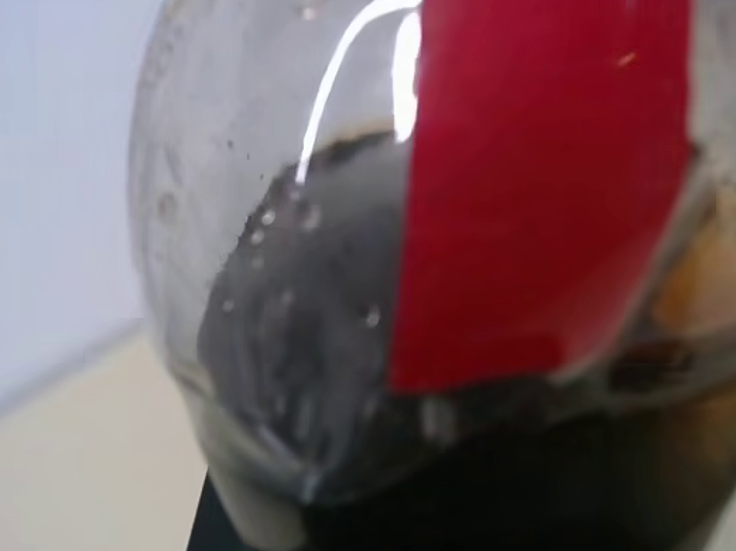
nearer item, the point at column 447, row 519 vs the point at column 54, row 301:
the point at column 447, row 519
camera depth of the point at column 540, row 505:
7.2 centimeters
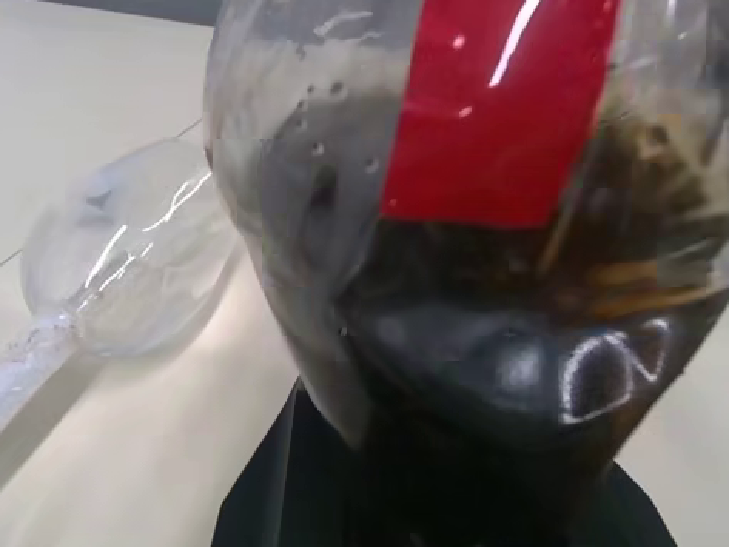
nearer item, the point at column 10, row 273 vs the point at column 0, row 441:
the point at column 0, row 441
camera depth of the point at column 33, row 436:
21.0 centimeters
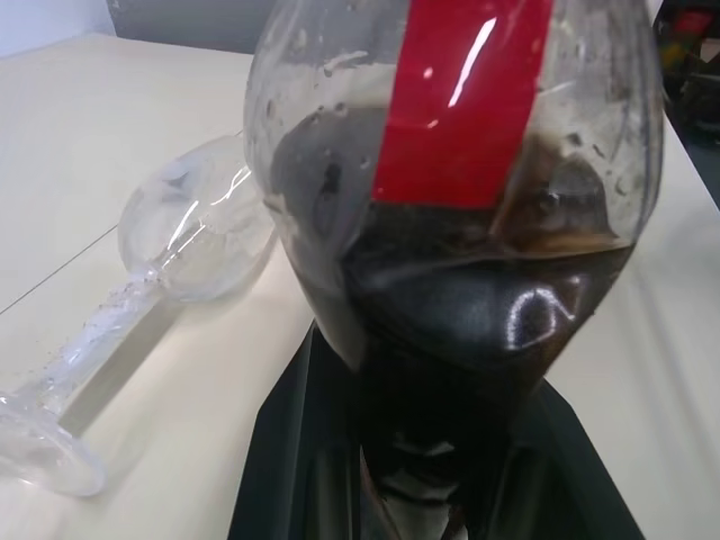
nearer item, the point at column 502, row 448 vs the point at column 657, row 396:
the point at column 502, row 448
camera depth of the point at column 189, row 196:
21.8 centimeters
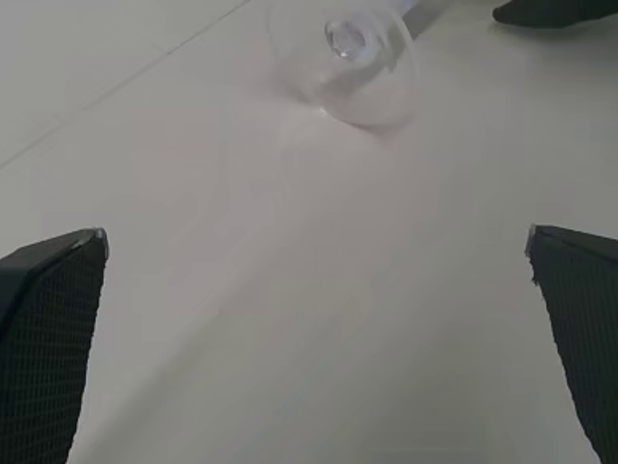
nearer item, the point at column 601, row 278 vs the point at column 305, row 58:
the point at column 601, row 278
camera depth of the point at column 375, row 137:
25.0 centimeters
